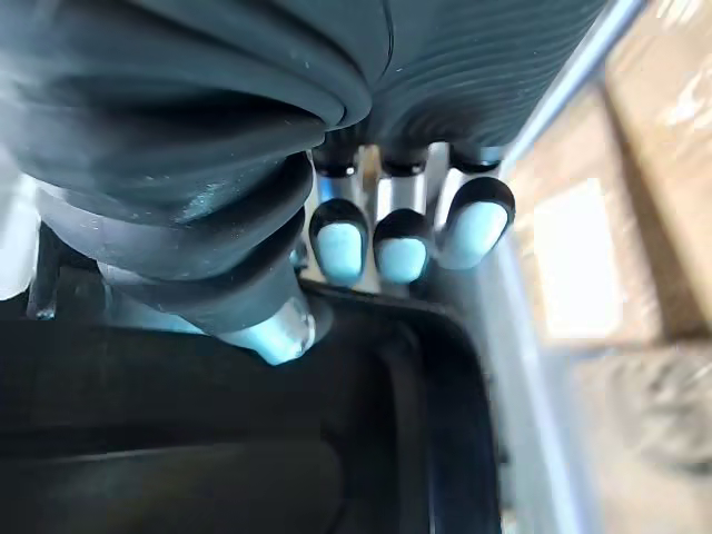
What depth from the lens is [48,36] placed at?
1.13 inches

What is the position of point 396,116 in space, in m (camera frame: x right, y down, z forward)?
(0.011, -0.037, 0.075)

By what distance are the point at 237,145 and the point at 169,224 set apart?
0.65 inches

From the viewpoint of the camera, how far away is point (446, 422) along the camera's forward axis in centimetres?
15.2

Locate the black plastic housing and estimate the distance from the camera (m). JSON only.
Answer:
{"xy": [223, 445], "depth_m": 0.147}

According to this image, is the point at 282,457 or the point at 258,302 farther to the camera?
the point at 282,457

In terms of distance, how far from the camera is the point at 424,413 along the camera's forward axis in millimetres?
158

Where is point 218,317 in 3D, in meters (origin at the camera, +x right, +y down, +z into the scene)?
(-0.029, 0.008, 0.076)

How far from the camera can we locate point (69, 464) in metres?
0.134

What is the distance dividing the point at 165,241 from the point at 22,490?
0.165 m

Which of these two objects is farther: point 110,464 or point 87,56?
point 110,464

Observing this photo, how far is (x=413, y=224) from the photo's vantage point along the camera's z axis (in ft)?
0.349

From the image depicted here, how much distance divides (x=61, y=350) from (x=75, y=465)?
47mm

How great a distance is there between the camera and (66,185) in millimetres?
40

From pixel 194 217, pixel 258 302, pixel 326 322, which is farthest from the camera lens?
pixel 326 322

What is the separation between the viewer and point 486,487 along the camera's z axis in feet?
0.472

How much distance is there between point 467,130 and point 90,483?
19.0cm

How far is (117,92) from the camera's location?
3.6 centimetres
